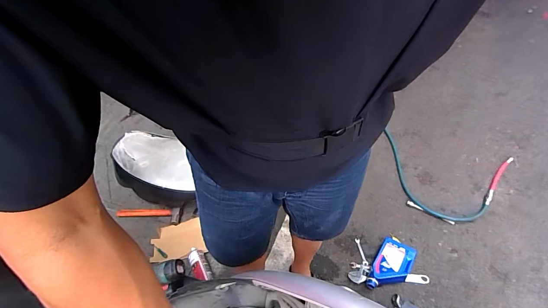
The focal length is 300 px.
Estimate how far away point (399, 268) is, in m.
1.140
